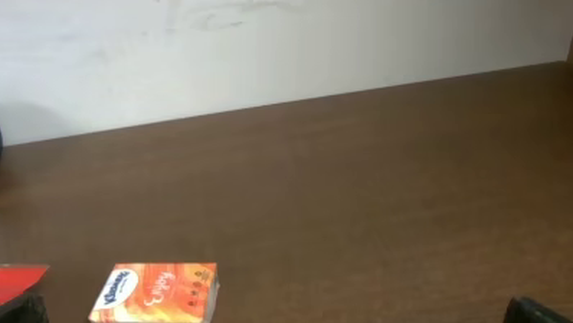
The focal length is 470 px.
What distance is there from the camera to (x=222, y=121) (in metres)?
0.607

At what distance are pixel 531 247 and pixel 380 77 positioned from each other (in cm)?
35.8

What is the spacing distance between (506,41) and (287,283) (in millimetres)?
528

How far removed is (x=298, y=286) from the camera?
34.3 centimetres

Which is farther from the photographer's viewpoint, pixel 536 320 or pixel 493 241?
pixel 493 241

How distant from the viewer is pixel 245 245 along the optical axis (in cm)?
38.7

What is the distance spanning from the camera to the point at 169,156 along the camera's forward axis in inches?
21.14

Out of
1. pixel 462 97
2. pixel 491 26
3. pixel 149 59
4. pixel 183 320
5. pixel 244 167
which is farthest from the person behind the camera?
pixel 491 26

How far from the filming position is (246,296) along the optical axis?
0.338 meters

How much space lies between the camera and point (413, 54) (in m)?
0.656

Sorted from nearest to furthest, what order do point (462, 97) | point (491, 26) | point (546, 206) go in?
1. point (546, 206)
2. point (462, 97)
3. point (491, 26)

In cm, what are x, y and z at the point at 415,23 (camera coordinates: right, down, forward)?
(17.5, -18.7, 63.4)

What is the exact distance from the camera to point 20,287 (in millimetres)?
312

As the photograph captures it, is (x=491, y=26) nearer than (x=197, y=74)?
No

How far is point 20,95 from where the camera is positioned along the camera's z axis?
22.47 inches

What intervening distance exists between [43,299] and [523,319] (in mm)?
354

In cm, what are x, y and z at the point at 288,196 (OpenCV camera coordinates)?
(0.2, 3.3, 44.7)

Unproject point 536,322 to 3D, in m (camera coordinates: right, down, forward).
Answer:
(0.045, 0.029, 0.086)

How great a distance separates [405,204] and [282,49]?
0.289 metres

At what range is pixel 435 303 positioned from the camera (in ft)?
1.048

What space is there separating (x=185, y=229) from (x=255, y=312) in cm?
12.0

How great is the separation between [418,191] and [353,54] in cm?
26.6
